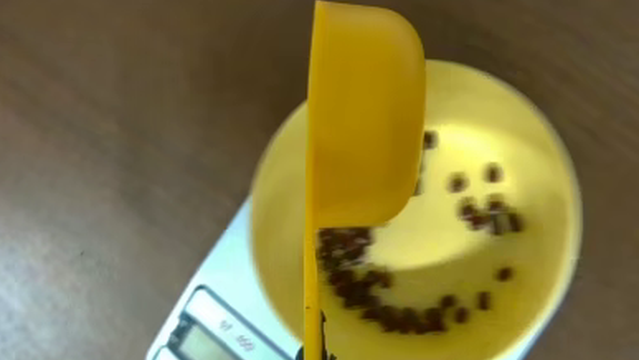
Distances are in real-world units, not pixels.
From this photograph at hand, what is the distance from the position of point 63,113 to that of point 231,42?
5.09 inches

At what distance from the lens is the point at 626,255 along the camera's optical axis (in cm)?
24.3

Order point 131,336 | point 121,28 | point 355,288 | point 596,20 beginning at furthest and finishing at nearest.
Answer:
point 121,28
point 131,336
point 596,20
point 355,288

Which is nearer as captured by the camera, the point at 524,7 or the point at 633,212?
the point at 633,212

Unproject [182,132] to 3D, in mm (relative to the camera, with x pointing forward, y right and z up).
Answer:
(334, -84, 29)

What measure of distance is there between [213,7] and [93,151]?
121 millimetres

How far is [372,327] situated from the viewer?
0.22 meters

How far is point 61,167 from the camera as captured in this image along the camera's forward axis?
0.36 m

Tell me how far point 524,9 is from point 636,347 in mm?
176

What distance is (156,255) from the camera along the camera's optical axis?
320mm

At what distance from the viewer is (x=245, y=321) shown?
269 mm

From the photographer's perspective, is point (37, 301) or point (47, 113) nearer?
point (37, 301)

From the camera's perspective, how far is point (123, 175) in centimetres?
34.0

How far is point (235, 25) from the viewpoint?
34.0 centimetres

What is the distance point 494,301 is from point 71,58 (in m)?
0.32

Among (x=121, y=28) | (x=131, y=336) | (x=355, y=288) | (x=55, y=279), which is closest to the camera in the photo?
(x=355, y=288)

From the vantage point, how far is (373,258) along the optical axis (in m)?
0.24

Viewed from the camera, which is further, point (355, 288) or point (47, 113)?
point (47, 113)

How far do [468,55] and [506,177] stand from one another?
0.318 ft

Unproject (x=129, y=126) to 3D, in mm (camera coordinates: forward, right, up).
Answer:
(348, -122, 34)

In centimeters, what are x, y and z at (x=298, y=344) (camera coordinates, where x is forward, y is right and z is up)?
(25.6, -1.0, -8.0)

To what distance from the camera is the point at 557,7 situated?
0.920ft

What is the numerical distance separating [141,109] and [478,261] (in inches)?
9.21
